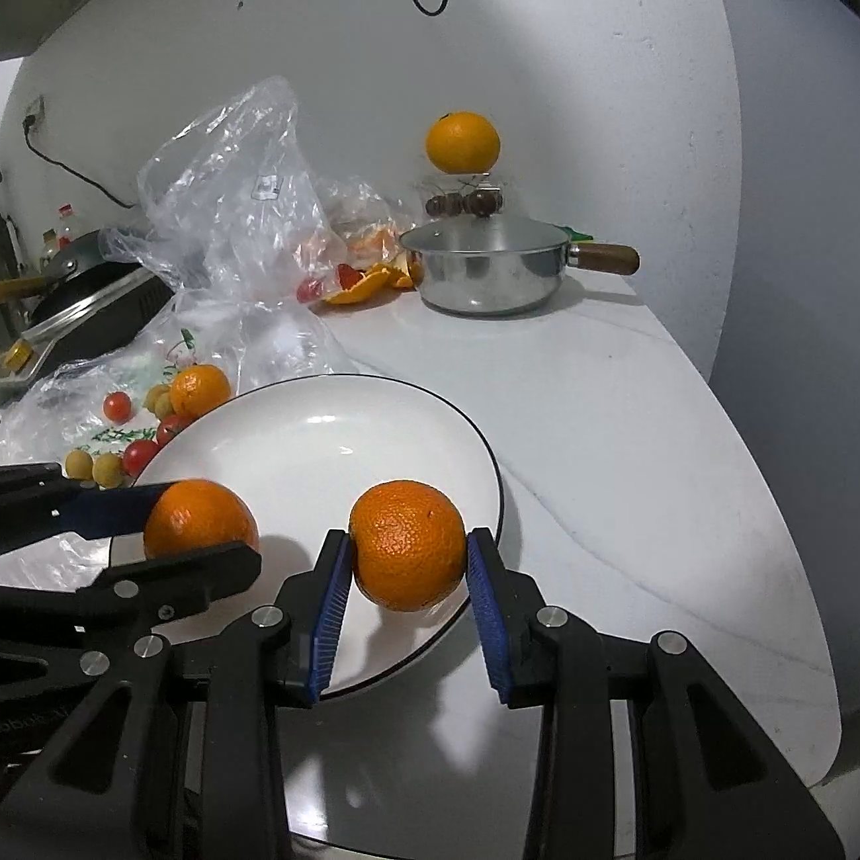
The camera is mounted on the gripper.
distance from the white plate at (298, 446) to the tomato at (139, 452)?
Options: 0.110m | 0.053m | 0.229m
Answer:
0.110m
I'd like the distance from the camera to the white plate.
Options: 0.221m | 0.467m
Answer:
0.221m
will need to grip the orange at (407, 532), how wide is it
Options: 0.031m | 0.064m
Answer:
0.031m
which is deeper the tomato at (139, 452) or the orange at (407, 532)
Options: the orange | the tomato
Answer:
the tomato
